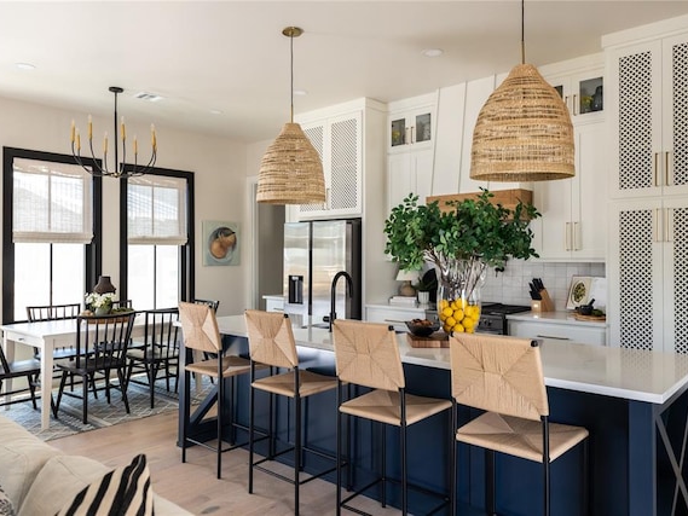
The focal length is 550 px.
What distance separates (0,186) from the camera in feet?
17.0

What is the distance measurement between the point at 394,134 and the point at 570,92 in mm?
1684

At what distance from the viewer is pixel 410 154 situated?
17.1 feet

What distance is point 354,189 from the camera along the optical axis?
5.33 meters

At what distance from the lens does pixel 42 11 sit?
336 cm

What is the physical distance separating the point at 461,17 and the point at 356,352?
2269 mm

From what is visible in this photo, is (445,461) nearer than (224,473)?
Yes

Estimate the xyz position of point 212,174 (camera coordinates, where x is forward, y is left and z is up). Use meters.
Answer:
(6.90, 1.65, 1.05)

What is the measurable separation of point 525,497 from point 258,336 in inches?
60.7

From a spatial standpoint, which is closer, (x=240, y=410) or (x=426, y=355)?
(x=426, y=355)

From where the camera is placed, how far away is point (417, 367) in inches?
109

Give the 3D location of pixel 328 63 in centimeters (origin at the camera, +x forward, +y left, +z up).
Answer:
(424, 12, 151)

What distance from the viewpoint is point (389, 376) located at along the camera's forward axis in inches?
94.6

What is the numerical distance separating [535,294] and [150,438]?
3.20 meters

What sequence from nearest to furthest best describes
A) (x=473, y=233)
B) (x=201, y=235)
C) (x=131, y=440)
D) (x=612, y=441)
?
1. (x=612, y=441)
2. (x=473, y=233)
3. (x=131, y=440)
4. (x=201, y=235)

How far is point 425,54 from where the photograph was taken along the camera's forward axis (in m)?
4.09

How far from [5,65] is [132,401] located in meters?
2.96

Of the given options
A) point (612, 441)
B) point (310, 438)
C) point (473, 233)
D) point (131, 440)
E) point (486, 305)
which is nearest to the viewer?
point (612, 441)

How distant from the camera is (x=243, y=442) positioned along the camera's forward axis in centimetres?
373

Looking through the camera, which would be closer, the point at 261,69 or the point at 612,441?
the point at 612,441

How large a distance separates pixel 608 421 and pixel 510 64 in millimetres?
3026

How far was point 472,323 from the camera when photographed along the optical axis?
108 inches

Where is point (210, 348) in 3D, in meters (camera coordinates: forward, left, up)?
(3.34, 0.81, -0.55)
